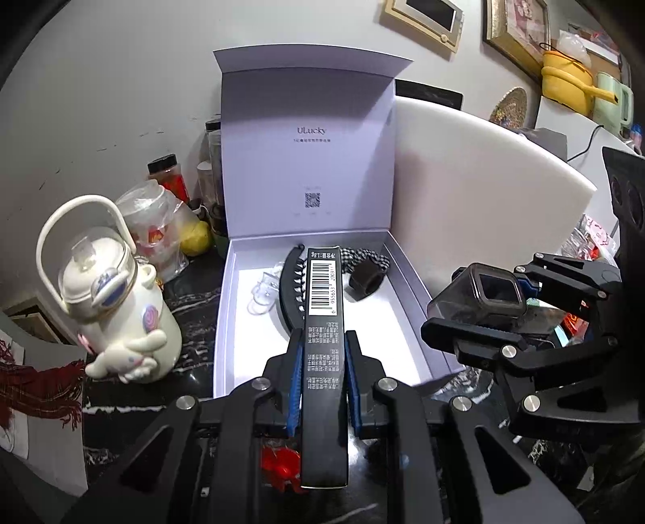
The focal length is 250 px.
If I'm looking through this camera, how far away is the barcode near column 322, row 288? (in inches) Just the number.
4.7

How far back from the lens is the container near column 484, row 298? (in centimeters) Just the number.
9.9

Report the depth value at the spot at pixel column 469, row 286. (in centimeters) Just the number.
10.4

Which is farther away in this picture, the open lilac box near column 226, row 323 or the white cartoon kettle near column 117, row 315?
open lilac box

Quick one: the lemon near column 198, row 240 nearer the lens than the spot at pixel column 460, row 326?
no

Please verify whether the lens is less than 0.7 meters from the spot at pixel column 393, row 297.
yes

